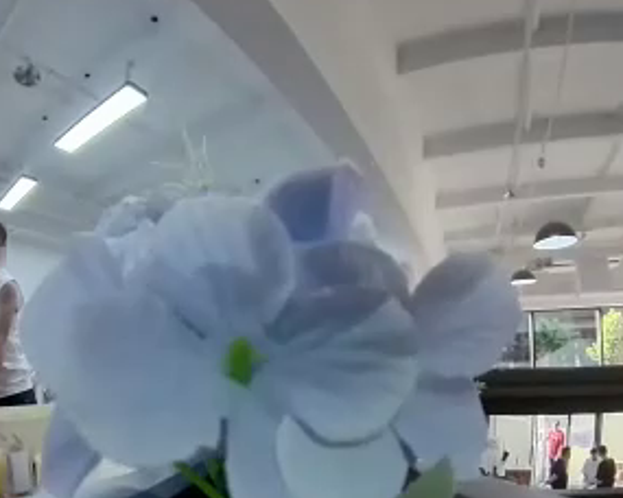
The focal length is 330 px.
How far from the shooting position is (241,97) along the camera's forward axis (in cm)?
355.4

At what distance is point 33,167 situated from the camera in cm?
412.4

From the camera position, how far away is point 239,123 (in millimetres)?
4013

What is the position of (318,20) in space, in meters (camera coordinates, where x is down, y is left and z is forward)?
(-1.061, -0.036, 1.409)

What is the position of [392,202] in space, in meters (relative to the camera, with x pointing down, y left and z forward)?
(-0.374, -0.632, 2.576)

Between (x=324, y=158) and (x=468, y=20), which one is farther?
(x=324, y=158)

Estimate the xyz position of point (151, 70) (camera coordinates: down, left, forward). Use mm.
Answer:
(-1838, 1574, 2997)

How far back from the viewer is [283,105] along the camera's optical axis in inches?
147.87

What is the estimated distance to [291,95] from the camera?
1454mm

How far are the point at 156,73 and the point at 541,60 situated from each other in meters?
3.863

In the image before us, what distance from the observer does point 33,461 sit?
45.2 cm

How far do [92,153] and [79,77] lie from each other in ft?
5.088

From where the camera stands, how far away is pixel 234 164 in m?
4.929

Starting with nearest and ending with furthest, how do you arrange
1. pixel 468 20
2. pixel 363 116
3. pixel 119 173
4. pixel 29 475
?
pixel 29 475 → pixel 363 116 → pixel 468 20 → pixel 119 173

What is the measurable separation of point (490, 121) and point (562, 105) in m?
0.914

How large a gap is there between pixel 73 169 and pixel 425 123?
16.682ft

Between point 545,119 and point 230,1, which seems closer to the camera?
point 230,1

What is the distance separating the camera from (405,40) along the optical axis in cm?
290.2

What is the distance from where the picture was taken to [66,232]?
496.3 centimetres

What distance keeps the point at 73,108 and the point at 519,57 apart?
484.0cm

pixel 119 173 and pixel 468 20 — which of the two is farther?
pixel 119 173

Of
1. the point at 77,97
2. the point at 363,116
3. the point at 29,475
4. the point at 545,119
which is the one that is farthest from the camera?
the point at 545,119

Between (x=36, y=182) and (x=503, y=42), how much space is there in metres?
5.092
